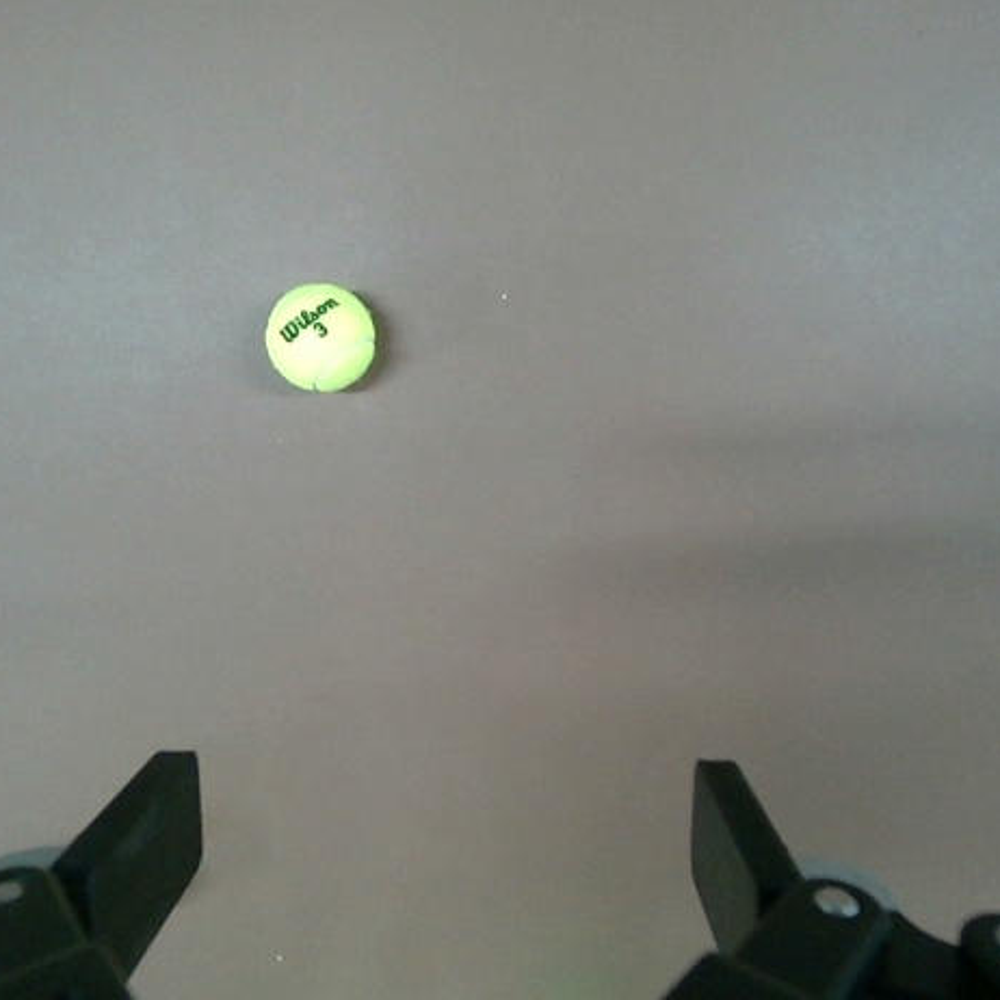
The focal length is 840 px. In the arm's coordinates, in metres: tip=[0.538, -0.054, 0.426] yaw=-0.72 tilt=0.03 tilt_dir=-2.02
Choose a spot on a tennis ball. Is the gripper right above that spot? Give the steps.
Tennis ball: pixel (323, 334)
Where the gripper would land: (481, 505)
Gap right in the image ≈ -0.094 m
Gap up in the image ≈ 0.116 m
Image right, in the arm's axes = (cos(yaw), sin(yaw)) = (cos(-0.72), sin(-0.72)) = (0.752, -0.659)
Image up, in the arm's axes = (-sin(yaw), cos(yaw)) = (0.659, 0.752)
Move = gap right · image right + gap up · image up = -0.094 · (0.752, -0.659) + 0.116 · (0.659, 0.752) = (0.006, 0.149) m
New position = tip + move = (0.538, -0.054) + (0.006, 0.149) = (0.544, 0.095) m
Distance to move = √(0.006² + 0.149²) = 0.149 m
Lined up (within 0.02 m)? 0.149 ≥ 0.02, so no
